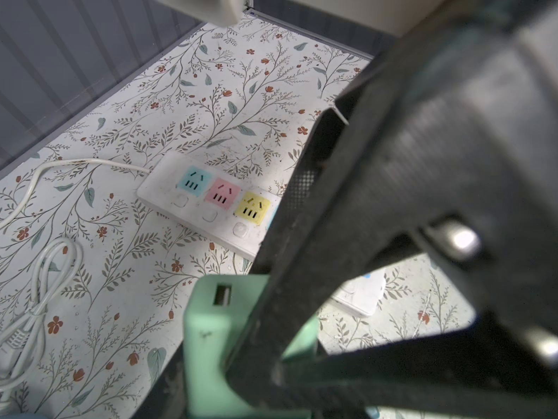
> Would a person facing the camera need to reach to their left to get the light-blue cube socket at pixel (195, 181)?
no
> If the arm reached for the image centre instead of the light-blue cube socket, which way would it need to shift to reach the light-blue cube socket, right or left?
left
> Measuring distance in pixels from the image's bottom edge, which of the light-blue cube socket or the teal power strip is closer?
the teal power strip
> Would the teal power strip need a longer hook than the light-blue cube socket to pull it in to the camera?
no
